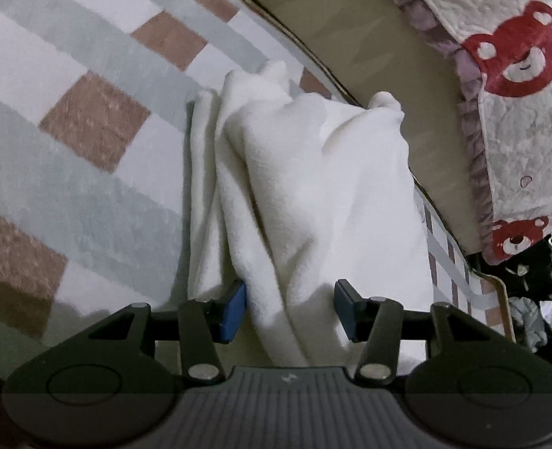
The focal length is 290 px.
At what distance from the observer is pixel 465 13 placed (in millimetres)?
306

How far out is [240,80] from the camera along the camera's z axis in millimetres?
198

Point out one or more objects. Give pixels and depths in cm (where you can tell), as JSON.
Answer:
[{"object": "checked mat", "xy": [87, 113], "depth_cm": 16.7}, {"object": "white fleece garment", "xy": [323, 180]}]

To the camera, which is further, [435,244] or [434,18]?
[435,244]

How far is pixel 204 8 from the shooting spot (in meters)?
0.29

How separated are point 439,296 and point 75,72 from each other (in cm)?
69.3

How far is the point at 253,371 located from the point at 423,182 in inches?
27.85

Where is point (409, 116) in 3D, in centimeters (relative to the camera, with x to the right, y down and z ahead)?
(26.5, -21.5, 51.8)

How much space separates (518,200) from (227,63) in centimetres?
78.8

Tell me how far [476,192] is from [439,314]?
2.325 ft

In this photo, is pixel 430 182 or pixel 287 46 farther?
pixel 430 182

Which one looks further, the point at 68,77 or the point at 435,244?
the point at 435,244

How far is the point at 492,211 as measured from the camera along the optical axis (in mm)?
652

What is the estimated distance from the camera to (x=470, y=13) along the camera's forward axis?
0.30 meters

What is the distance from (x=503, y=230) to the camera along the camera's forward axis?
0.71m

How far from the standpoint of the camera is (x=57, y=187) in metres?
0.14

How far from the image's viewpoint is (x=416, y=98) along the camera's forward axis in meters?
0.48

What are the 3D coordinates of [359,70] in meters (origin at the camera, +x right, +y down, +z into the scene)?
(0.148, -0.277, 0.462)
